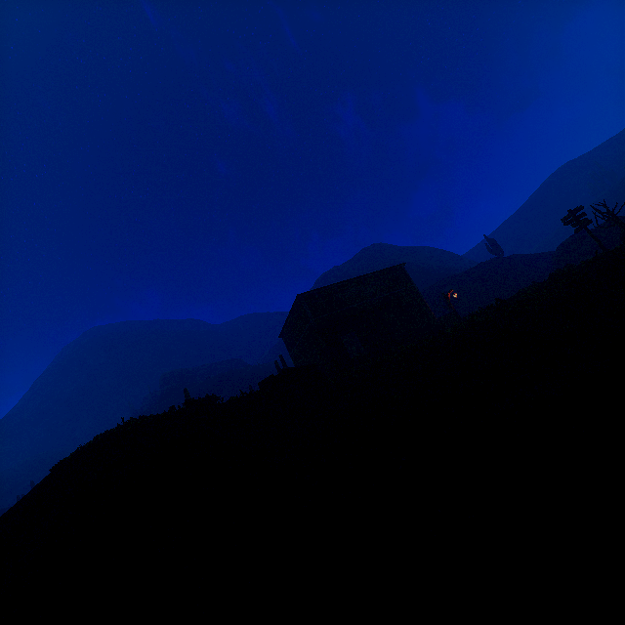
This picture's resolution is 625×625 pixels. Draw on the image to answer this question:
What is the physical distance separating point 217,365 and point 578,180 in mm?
98496

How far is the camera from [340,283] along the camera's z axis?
964 inches

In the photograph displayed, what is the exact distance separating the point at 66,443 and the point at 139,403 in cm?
1605

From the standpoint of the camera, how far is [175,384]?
2197 inches

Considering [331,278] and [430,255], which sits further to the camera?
[331,278]

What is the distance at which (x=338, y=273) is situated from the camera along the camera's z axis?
74.6m

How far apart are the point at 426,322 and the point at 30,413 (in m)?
100

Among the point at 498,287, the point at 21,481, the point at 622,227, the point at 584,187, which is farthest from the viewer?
the point at 584,187

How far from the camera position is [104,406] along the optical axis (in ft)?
255

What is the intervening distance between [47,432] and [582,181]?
144 metres

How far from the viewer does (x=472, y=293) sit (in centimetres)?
3856

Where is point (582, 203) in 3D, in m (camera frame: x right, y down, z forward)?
(65.83, -26.55, 76.19)

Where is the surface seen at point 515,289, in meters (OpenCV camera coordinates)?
(23.55, -2.67, 36.31)

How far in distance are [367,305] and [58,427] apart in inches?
3459

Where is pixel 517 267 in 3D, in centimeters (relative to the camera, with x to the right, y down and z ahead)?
(2555, -567, 3903)

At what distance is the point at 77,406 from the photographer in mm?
79812

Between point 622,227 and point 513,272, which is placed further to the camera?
point 513,272

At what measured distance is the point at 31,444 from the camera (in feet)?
233

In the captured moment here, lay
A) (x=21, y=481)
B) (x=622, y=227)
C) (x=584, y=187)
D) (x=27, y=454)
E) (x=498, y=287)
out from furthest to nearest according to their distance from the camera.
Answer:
(x=584, y=187)
(x=27, y=454)
(x=21, y=481)
(x=498, y=287)
(x=622, y=227)

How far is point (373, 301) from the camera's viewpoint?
80.7 ft

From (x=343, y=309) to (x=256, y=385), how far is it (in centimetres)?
3058

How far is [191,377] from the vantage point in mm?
60062

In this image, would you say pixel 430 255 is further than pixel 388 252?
No
